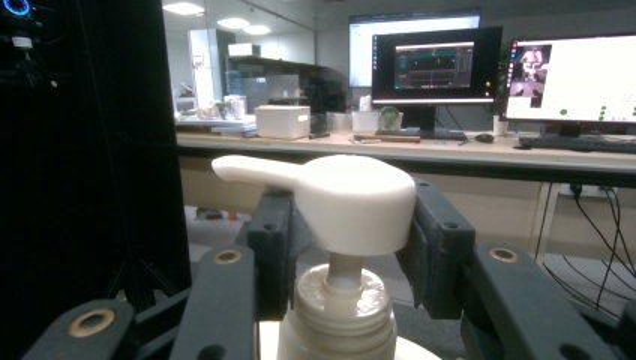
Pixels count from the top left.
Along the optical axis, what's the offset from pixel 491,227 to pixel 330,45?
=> 2.69m
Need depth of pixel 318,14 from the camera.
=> 4.00m
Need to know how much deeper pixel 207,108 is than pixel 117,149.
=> 0.58m
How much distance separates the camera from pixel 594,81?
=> 1.35m
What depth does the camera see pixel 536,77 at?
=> 1.43m
